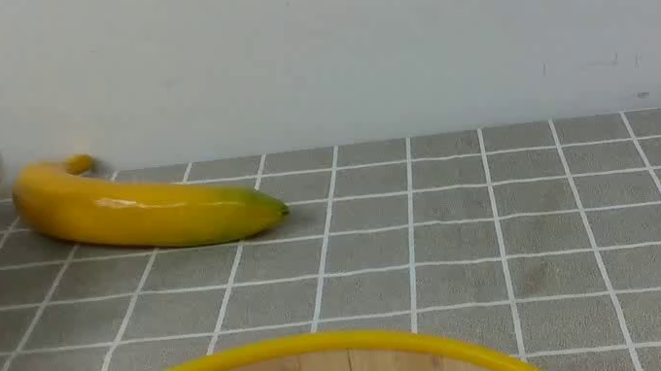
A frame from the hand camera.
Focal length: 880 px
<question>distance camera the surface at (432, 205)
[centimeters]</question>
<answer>46.6</answer>
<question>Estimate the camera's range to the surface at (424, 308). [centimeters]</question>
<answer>38.7</answer>
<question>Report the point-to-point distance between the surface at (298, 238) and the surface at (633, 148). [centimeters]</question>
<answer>19.6</answer>
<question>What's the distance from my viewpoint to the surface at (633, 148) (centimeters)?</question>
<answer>48.7</answer>
